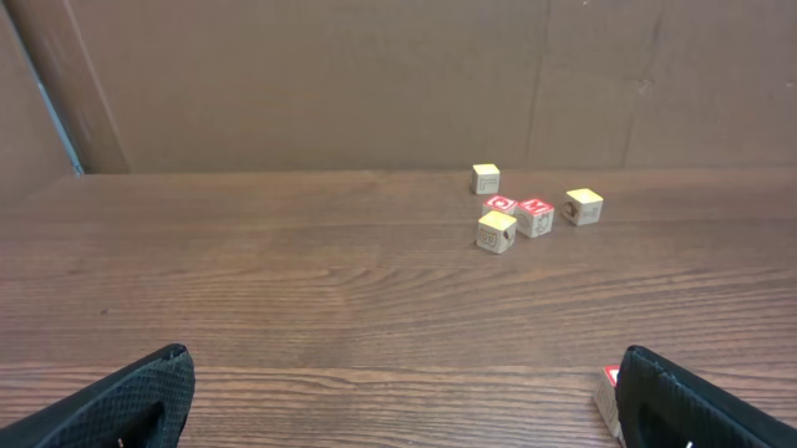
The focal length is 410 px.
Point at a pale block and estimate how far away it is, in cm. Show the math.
Position in the image: (536, 210)
Opposite edges: (534, 199), (534, 237)
Size in pixels = 237 - 199 = 38 px
True size ≈ 4.1 cm
Depth = focal length * true size / size in pixels = 410 * 4.1 / 38 = 44.2 cm
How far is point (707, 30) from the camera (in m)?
0.510
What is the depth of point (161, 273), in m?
0.406
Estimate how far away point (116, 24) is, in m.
0.554
